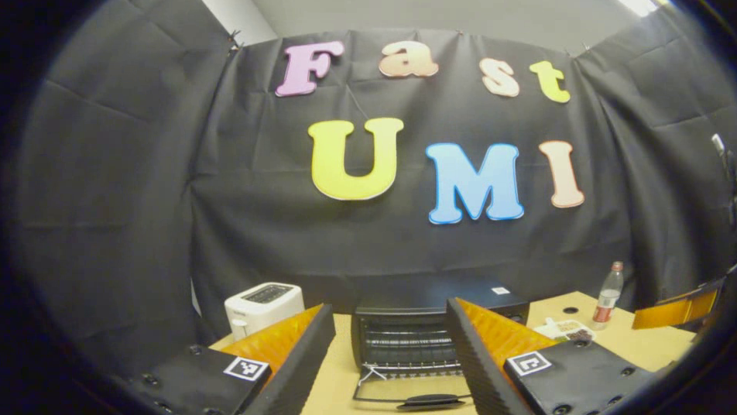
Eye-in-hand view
Looking at this photo, what's the depth of the spot at pixel x=556, y=135? Answer: 803 mm.
Check if the spot at pixel x=476, y=371 is closer to camera than the spot at pixel x=518, y=134. Answer: Yes.
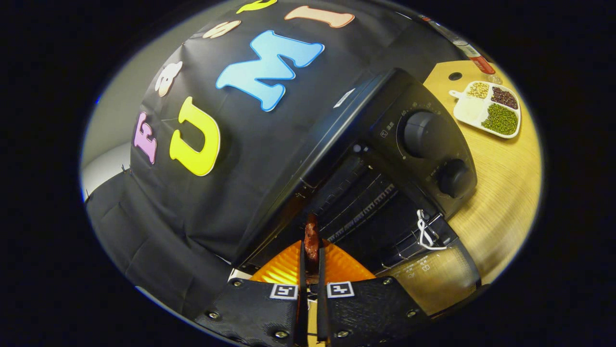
Looking at this photo, what's the depth of the spot at pixel x=224, y=90? Answer: 375 mm.
Check if the spot at pixel x=179, y=153 is closer to camera than the spot at pixel x=313, y=75. Answer: No.
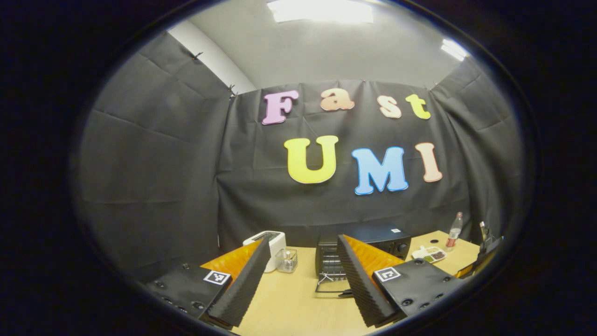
Looking at this photo, what's the depth of the spot at pixel x=271, y=128? Answer: 1048 mm.
Check if the spot at pixel x=379, y=266 is closer to camera than the spot at pixel x=275, y=135. Answer: Yes.
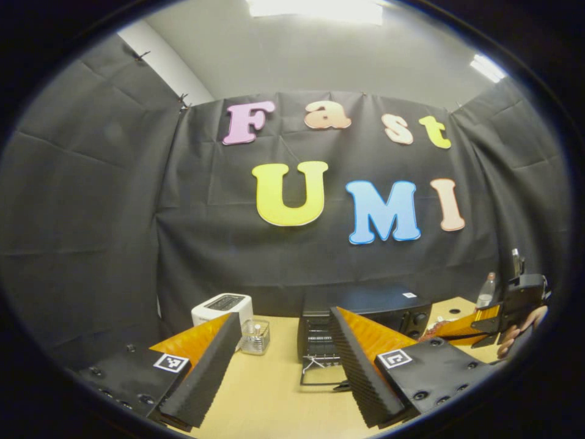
Looking at this photo, what's the depth of the spot at pixel x=304, y=178? Answer: 890 mm.
